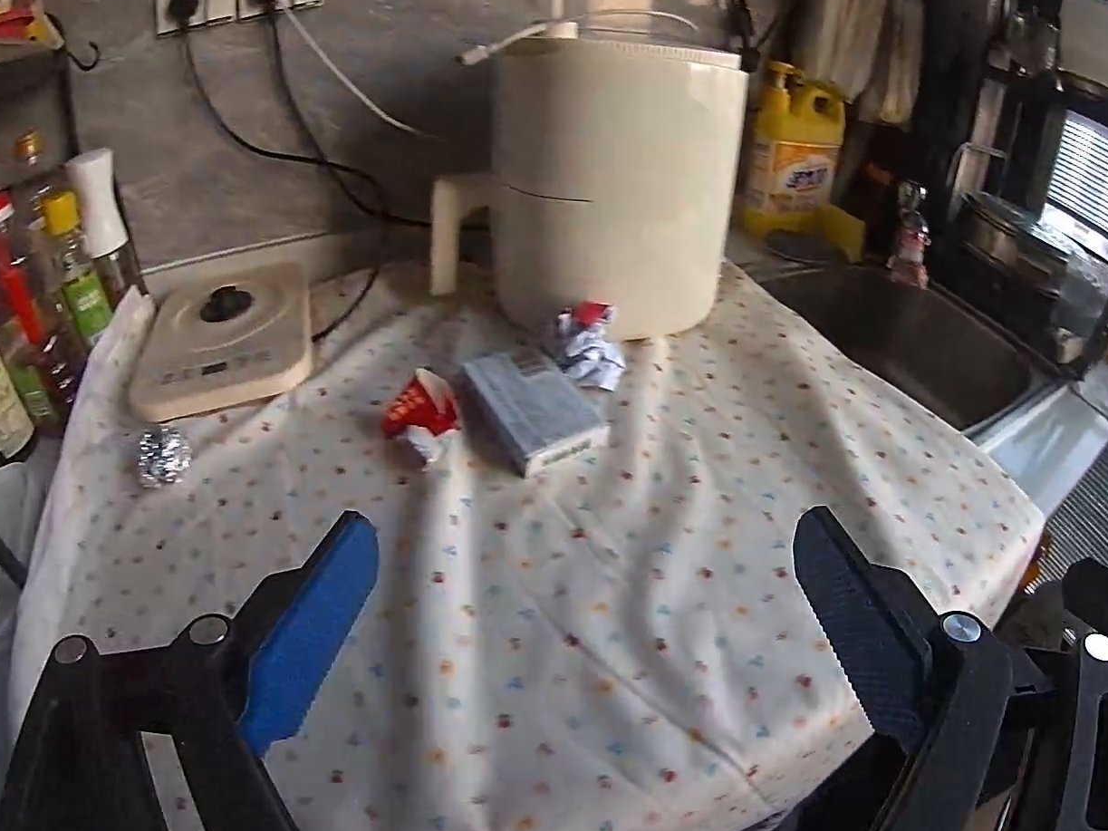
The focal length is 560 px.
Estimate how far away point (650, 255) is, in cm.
44.3
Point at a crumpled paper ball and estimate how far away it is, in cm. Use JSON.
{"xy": [591, 346], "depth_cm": 40.8}
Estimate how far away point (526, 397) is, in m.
0.385
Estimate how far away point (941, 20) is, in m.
0.597
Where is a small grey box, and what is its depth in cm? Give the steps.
Pixel: (534, 412)
Endpoints: (490, 429), (570, 379)
Span in the image = √((570 − 490)² + (429 − 379)²) = 94 px
Actual span ≈ 6.8 cm
Distance from the camera = focal length × actual span / span in the image = 560 × 6.8 / 94 = 40.5 cm
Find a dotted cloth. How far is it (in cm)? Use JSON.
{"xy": [583, 597], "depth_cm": 28.4}
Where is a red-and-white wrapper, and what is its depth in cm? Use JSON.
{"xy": [420, 412], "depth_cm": 37.2}
